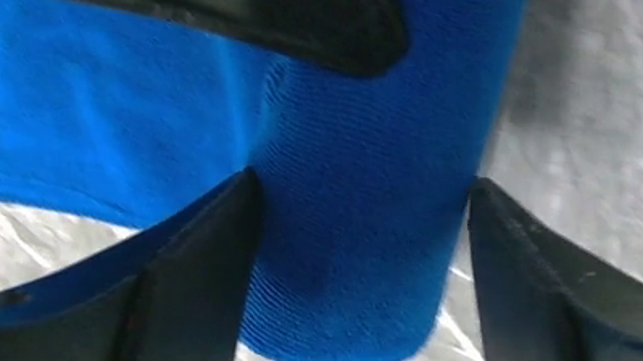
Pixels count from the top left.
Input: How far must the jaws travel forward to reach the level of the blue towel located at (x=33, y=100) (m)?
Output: 0.051
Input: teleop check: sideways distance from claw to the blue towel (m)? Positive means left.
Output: 0.111
